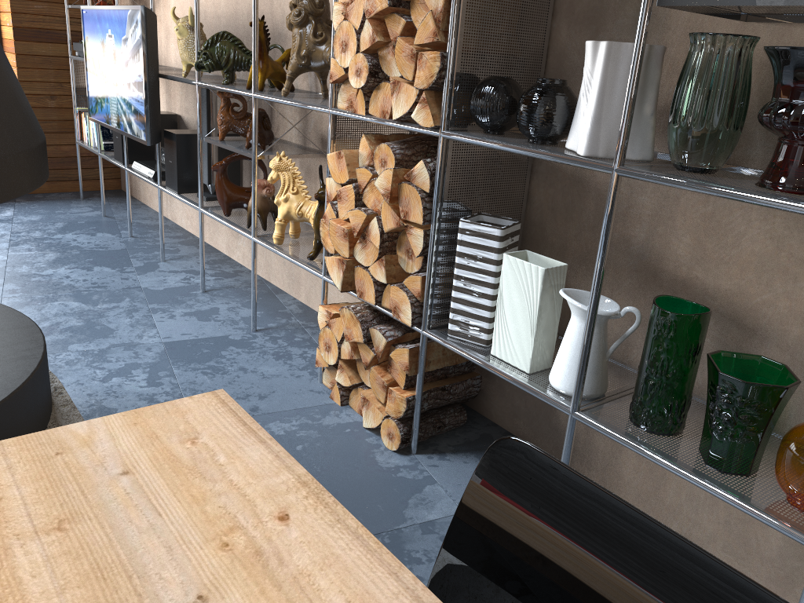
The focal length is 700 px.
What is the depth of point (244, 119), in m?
3.073
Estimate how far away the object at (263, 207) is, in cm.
302.5
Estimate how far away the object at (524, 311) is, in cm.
184.2
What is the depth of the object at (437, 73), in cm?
193.4
